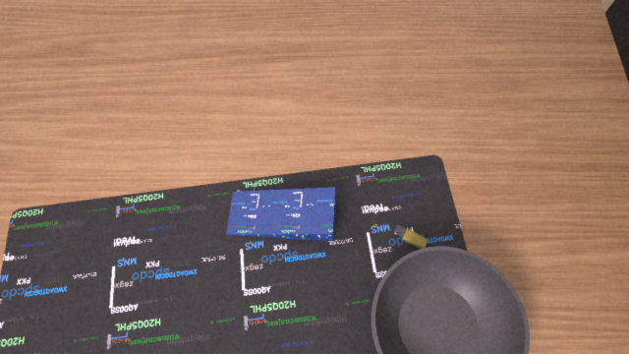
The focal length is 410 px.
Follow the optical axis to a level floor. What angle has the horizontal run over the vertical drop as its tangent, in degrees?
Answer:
23
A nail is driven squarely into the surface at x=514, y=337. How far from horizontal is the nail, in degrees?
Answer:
22
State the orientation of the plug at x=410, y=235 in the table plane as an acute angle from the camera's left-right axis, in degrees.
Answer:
30
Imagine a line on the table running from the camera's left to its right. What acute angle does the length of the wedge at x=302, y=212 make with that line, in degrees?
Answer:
4
